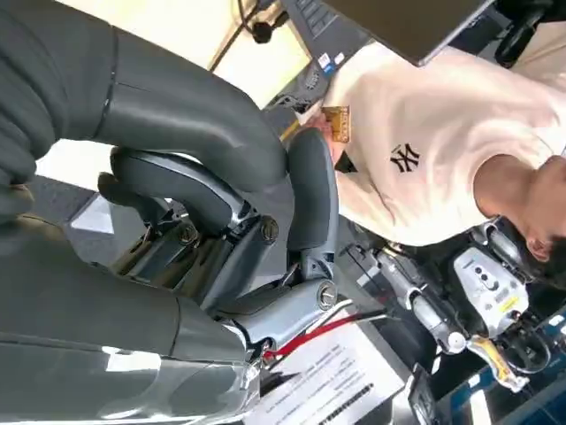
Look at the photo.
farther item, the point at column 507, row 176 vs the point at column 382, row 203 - The point at column 382, row 203
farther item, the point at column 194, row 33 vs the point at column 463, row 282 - The point at column 463, row 282
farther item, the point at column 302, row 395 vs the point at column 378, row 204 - The point at column 302, row 395
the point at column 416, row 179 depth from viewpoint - 772 millimetres
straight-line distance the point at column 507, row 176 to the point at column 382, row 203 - 256 millimetres
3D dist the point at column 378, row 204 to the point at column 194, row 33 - 550 millimetres
